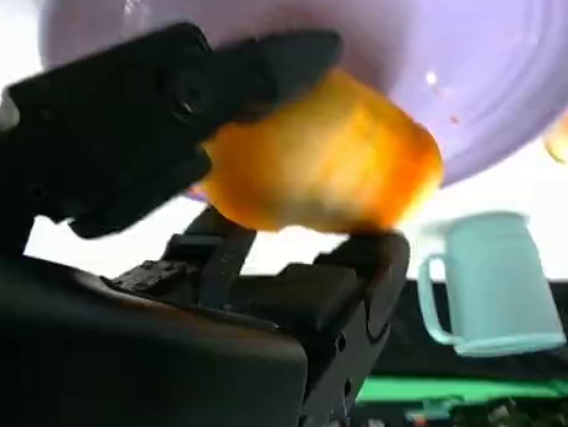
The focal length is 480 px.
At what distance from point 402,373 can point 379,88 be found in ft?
2.162

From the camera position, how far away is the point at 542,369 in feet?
2.771

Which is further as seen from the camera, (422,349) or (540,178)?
(422,349)

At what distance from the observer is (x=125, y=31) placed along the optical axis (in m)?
0.173

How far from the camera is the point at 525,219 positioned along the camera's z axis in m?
0.369

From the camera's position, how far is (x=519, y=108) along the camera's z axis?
0.203 m

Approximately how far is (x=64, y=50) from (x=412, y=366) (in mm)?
745

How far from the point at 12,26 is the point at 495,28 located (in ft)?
0.570

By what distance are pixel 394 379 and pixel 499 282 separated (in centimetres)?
49.2

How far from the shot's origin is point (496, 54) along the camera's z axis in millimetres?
187

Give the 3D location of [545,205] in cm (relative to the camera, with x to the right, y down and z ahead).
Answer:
(19.6, -0.6, 34.8)

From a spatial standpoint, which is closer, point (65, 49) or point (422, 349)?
point (65, 49)

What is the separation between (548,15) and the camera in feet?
0.526

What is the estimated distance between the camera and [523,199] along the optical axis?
13.29 inches

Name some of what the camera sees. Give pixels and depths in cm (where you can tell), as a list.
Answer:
- bread (315, 160)
- plate (475, 37): 18.2 cm

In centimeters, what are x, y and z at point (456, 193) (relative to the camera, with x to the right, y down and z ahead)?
(11.9, -1.4, 32.5)

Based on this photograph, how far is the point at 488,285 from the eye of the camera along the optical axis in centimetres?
33.2

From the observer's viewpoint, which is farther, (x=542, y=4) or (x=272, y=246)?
(x=272, y=246)
